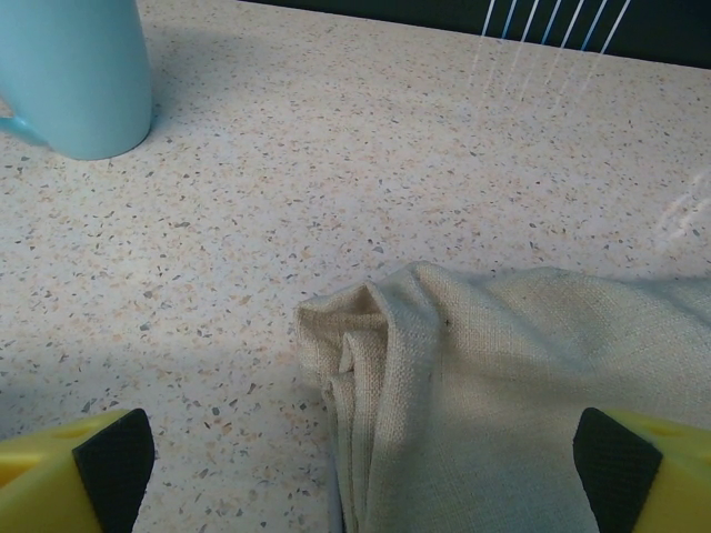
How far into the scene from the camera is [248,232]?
0.22 m

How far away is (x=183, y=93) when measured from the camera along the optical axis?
0.980ft

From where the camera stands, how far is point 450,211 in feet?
0.81

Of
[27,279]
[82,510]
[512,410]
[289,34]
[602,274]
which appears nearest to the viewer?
[82,510]

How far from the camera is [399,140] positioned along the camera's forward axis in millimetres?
285

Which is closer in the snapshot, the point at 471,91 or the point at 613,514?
the point at 613,514

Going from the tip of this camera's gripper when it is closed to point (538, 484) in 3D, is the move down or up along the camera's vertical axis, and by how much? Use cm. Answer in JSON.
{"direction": "down", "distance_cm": 3.2}

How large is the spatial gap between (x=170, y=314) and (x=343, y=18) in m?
0.33

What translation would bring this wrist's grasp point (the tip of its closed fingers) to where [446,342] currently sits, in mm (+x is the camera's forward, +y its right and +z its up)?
(52, 28, 11)

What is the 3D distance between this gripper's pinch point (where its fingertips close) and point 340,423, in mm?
46

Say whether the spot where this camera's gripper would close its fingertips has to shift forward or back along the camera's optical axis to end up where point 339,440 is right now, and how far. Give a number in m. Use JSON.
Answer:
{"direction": "forward", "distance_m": 0.043}

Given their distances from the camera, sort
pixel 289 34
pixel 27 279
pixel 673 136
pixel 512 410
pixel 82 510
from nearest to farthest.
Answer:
pixel 82 510, pixel 512 410, pixel 27 279, pixel 673 136, pixel 289 34

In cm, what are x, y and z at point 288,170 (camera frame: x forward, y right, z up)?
(25.7, -4.1, 5.9)

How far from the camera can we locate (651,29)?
0.38m

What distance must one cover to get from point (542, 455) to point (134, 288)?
0.587ft

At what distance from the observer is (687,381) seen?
0.454ft

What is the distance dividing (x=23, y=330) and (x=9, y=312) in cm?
1.3

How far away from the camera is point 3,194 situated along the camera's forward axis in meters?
0.23

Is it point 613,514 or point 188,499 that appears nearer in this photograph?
point 613,514

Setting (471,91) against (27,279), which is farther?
(471,91)

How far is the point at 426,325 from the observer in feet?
0.44

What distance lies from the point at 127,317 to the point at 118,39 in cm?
13.9

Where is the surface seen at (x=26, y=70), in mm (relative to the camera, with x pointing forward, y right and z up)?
(205, -157, 95)

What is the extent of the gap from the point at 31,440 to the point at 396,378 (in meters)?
0.08

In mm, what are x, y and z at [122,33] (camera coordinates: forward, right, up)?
(215, -117, 118)

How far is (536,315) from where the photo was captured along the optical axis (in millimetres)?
154

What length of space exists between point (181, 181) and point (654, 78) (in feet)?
1.30
